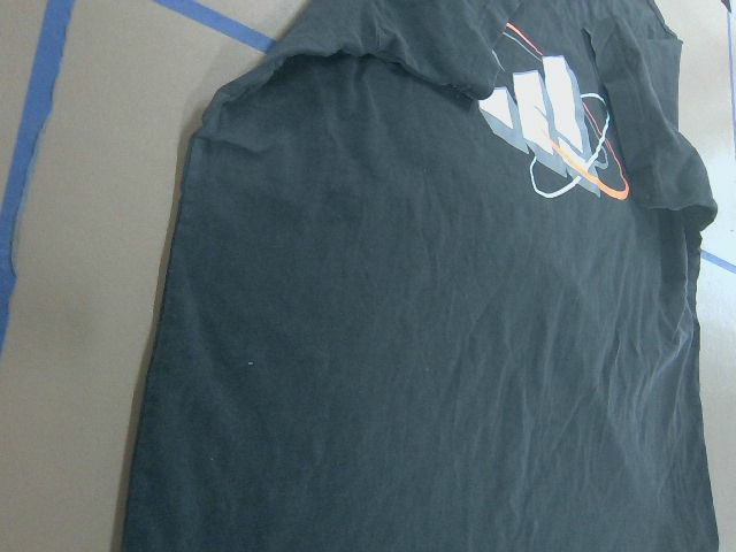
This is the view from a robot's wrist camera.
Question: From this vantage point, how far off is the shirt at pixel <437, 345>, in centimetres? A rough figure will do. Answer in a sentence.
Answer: The shirt at pixel <437, 345> appears at a camera distance of 34 centimetres.

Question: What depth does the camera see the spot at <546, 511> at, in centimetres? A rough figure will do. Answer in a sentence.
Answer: Looking through the camera, the spot at <546, 511> is about 39 centimetres away.

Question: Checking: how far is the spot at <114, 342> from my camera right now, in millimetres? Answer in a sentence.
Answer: The distance between the lens and the spot at <114, 342> is 227 millimetres.

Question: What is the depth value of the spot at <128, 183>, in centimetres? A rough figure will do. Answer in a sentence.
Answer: The estimated depth of the spot at <128, 183> from the camera is 24 centimetres.

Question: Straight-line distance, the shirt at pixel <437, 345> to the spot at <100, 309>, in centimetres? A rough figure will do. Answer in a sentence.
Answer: The vector from the shirt at pixel <437, 345> to the spot at <100, 309> has a length of 20 centimetres.

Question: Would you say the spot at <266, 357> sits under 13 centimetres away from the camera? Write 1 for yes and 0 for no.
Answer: 0

